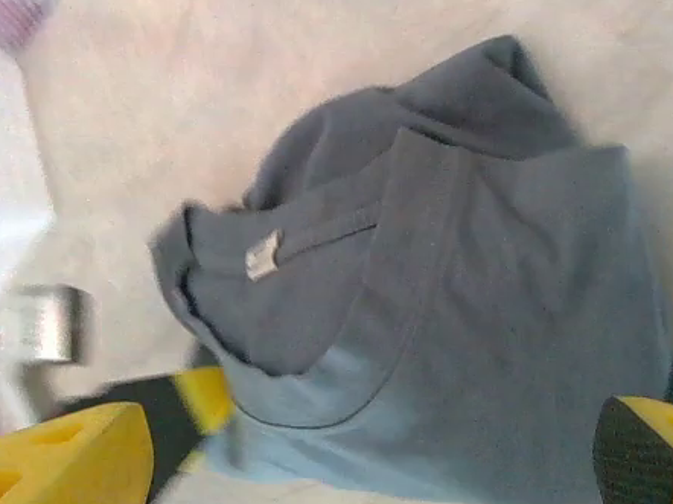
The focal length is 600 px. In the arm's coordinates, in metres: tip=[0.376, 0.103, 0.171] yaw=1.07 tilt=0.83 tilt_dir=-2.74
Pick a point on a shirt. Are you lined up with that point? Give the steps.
Shirt: at (462, 311)
Where the gripper would land if lowered straight down: (637, 315)
Offset right in the picture: about -0.057 m
Offset up in the picture: about -0.003 m
Picture right, in the arm's axes = (cos(yaw), sin(yaw)) = (cos(1.07), sin(1.07)) = (0.480, 0.877)
Picture up, in the arm's axes = (-sin(yaw), cos(yaw)) = (-0.877, 0.480)
Move = offset right * picture right + offset up * picture up = -0.057 * (0.480, 0.877) + (-0.003) * (-0.877, 0.480) = (-0.025, -0.051) m
Goal = tip + move = (0.376, 0.103) + (-0.025, -0.051) = (0.351, 0.052) m
Distance to move = sqrt((-0.025)^2 + (-0.051)^2) = 0.057 m
Lined up (within 0.02 m)? 0.057 >= 0.02, so no
